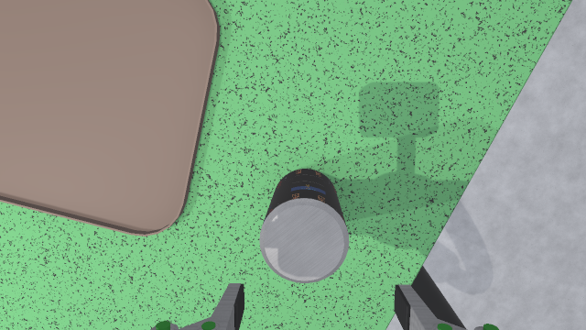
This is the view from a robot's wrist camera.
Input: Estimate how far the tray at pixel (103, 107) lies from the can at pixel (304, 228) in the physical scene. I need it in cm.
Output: roughly 25.2 centimeters
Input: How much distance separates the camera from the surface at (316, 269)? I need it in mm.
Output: Approximately 271 millimeters.
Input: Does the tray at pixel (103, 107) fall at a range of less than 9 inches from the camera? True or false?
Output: false
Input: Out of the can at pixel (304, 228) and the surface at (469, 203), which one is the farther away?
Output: It's the surface at (469, 203).
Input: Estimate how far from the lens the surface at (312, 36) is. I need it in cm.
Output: I'd estimate 35.8 centimeters.
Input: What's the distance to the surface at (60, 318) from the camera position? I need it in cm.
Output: 42.5 centimeters or so.
